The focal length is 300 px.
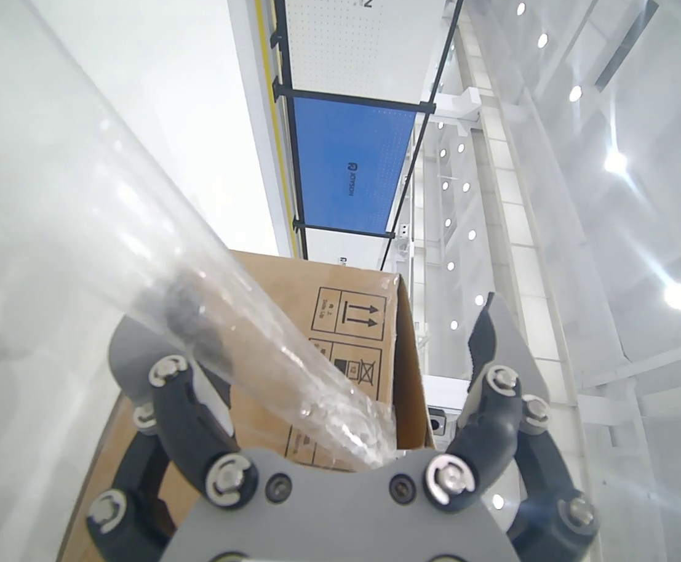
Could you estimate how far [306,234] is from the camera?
11.505 feet

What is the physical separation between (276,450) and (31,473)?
111 millimetres

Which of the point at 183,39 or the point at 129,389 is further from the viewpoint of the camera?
the point at 183,39

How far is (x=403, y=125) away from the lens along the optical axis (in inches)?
87.43

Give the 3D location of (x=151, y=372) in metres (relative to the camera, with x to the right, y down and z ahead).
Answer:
(-0.050, 0.024, 0.077)

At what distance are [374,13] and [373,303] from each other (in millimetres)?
2144

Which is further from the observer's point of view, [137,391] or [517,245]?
[517,245]

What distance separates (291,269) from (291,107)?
2403 millimetres

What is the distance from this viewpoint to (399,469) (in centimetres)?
6.1

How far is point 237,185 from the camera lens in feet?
0.963

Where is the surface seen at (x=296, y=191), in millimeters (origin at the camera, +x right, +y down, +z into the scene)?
(-432, -899, 2931)

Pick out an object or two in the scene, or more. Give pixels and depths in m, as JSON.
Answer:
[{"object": "box", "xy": [339, 319], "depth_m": 0.199}]

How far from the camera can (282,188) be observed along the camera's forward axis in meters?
2.711

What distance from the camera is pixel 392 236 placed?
3.343 meters

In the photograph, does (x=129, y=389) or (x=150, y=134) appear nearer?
(x=129, y=389)

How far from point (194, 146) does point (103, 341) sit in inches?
5.71

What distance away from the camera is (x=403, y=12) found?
5.320ft

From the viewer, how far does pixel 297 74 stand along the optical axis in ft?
6.567
